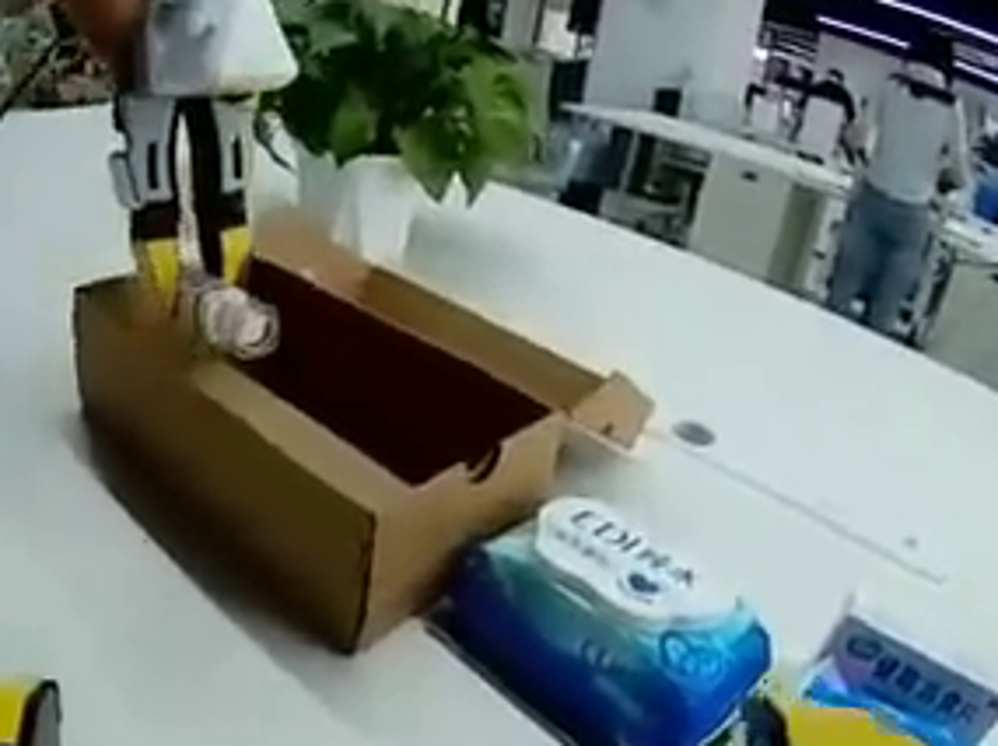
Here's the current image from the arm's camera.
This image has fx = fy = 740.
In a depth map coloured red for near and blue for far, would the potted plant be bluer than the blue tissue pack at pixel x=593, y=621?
yes
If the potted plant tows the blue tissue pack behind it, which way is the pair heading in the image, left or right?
left
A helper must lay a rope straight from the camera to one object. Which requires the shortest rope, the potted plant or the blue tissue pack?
the blue tissue pack
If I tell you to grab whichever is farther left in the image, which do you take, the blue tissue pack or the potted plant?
the potted plant
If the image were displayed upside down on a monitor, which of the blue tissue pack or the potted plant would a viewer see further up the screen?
the blue tissue pack
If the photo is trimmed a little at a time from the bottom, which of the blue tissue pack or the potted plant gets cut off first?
the blue tissue pack
